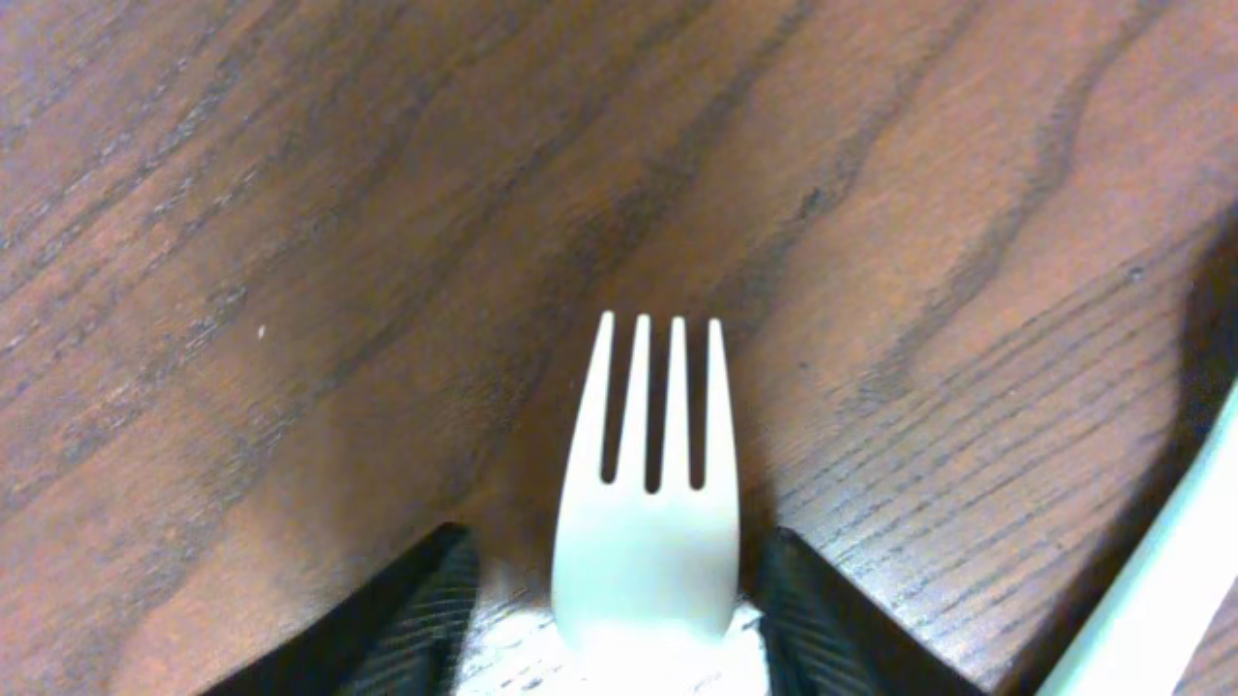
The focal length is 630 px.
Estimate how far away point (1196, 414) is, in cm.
9.3
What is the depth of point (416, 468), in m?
0.10
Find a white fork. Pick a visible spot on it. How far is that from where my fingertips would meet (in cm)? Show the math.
Where the fingertips would meet: at (612, 575), depth ≈ 9.5 cm
White fork: at (647, 544), depth ≈ 8.7 cm
Forward = object depth - fingertip depth = 8.7 - 9.5 = -0.8 cm
Right of the fingertips ≈ 0.5 cm
Down from the fingertips ≈ -0.7 cm
Total distance = √(forward² + right² + down²) = √((-0.8)² + 0.5² + (-0.7)²) = 1.2 cm
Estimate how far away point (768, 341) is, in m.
0.09
